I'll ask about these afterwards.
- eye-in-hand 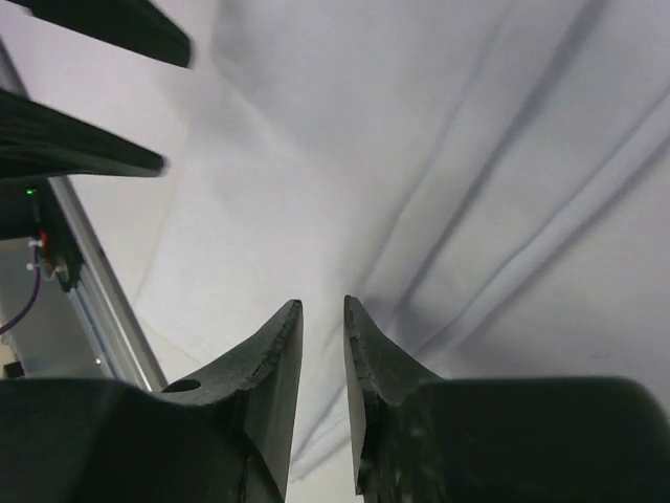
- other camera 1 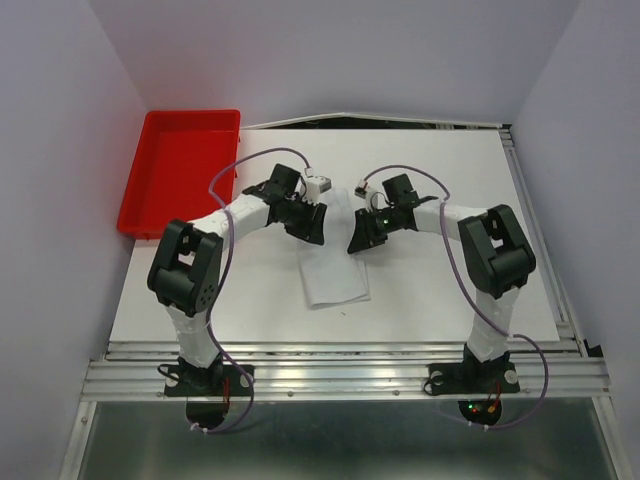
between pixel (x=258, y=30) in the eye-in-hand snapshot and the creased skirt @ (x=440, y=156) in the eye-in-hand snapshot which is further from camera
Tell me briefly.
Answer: I think pixel (x=258, y=30) in the eye-in-hand snapshot.
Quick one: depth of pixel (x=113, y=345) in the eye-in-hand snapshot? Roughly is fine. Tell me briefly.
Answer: Maybe 400 millimetres.
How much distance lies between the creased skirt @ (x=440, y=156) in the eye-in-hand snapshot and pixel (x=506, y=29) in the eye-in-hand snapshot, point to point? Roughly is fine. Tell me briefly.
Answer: Somewhere around 40 millimetres.
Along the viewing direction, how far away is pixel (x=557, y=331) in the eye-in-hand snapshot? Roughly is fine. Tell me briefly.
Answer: It's about 121 millimetres away.
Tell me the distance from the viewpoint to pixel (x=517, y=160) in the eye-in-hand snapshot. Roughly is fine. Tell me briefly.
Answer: Maybe 119 millimetres.
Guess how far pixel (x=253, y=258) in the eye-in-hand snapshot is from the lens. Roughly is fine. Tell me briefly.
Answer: Around 216 millimetres.
